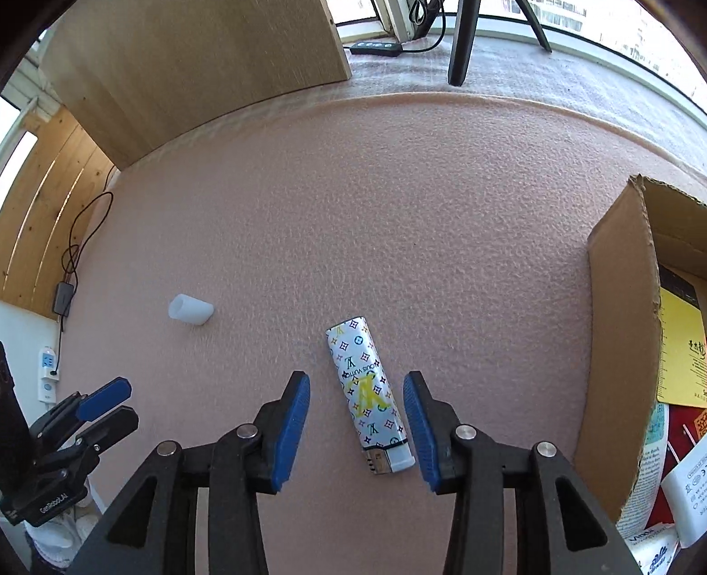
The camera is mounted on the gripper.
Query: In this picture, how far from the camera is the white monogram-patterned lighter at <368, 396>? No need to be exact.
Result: 13 centimeters.
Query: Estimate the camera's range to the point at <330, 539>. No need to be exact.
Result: 11 centimeters.
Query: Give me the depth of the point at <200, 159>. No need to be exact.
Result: 28 centimeters.
